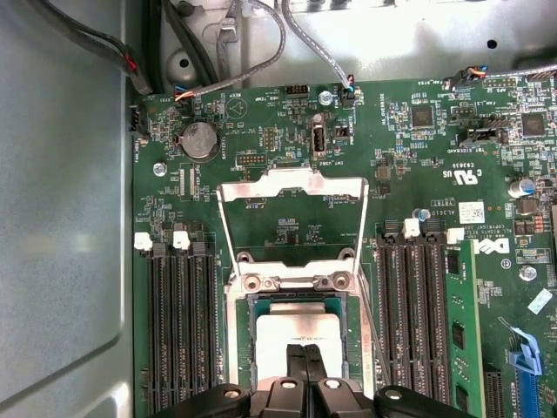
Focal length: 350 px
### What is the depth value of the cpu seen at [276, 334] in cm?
17.5 cm

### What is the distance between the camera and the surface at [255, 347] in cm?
17.6 cm

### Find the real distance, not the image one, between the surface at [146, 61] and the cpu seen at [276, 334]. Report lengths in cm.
17.8 cm

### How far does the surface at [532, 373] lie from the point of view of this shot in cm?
16.3 cm

